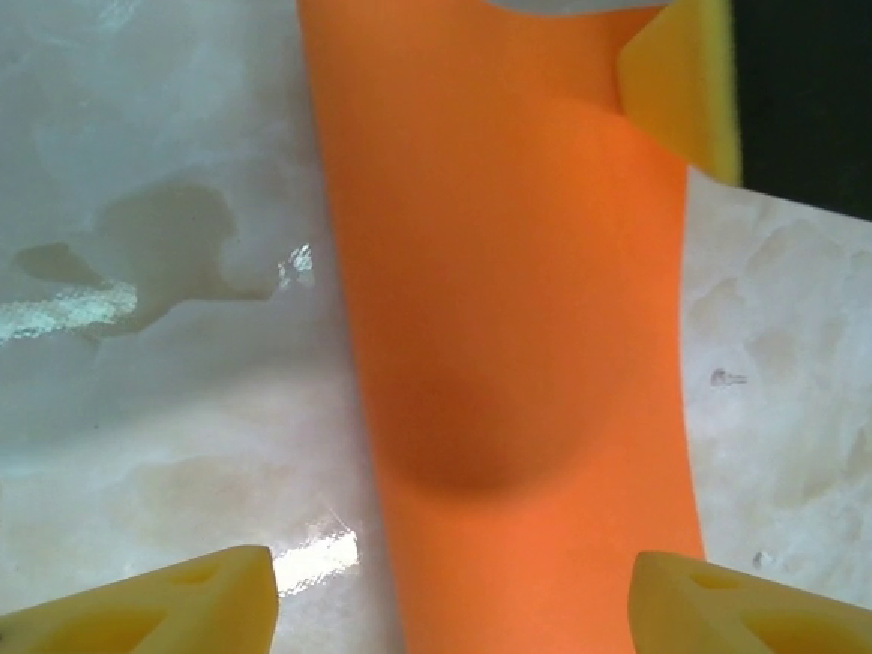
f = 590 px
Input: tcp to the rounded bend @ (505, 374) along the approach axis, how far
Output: 59 millimeters.
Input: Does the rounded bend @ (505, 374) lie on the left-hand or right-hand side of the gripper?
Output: Right.
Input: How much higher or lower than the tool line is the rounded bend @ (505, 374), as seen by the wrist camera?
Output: 6 millimeters up.
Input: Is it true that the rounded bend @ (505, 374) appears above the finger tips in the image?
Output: Yes.
